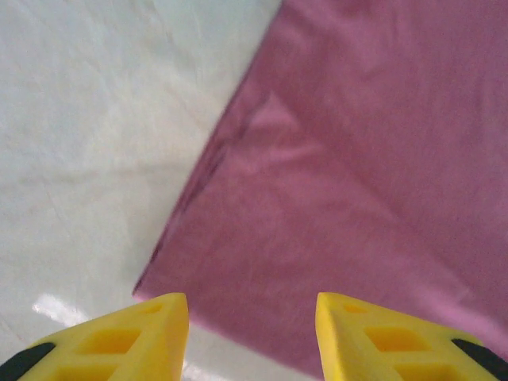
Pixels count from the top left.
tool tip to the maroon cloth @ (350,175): 0.138 m
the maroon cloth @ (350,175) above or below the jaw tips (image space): above
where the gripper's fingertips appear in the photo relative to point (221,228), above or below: below
